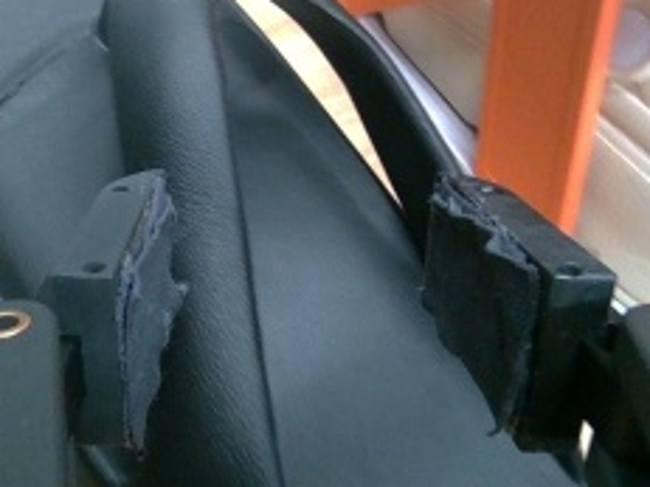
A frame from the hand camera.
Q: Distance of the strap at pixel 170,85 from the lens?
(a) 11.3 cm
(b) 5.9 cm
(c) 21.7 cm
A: a
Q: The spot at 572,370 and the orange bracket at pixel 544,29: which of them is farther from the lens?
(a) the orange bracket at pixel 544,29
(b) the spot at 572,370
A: a
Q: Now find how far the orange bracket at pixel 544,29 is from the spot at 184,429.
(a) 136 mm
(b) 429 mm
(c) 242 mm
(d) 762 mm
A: a
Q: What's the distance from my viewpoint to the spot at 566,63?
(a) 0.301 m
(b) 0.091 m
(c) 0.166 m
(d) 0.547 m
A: c
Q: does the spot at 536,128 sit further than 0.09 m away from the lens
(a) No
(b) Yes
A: b
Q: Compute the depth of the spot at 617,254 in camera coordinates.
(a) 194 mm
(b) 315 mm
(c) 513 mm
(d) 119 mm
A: a
